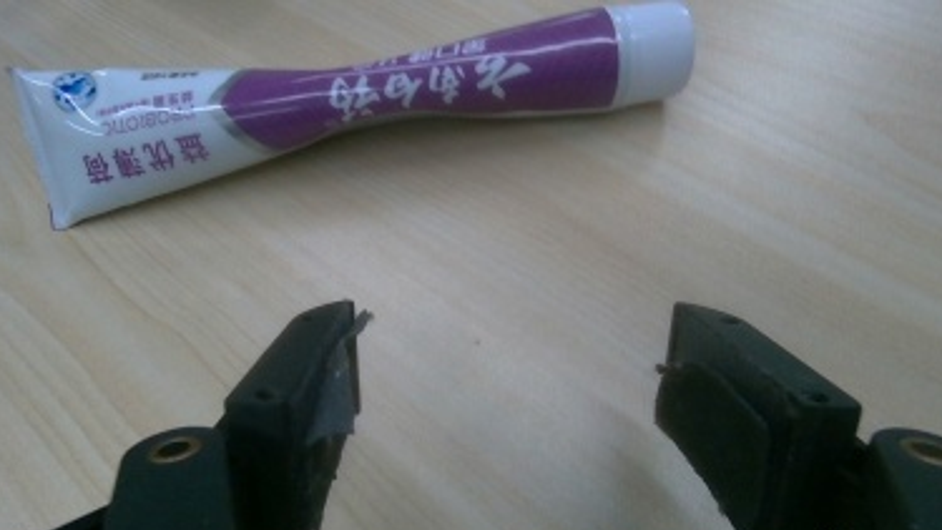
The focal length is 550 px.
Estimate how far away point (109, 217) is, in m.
0.167
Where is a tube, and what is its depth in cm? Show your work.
Pixel: (139, 131)
Edges: (34, 148), (683, 81)
Size in the image = sqrt((683 - 34)^2 + (148 - 81)^2) = 652 px
Actual size: about 18.7 cm
Depth = focal length * actual size / size in the image = 550 * 18.7 / 652 = 15.8 cm
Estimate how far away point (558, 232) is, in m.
0.150
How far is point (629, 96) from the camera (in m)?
0.155
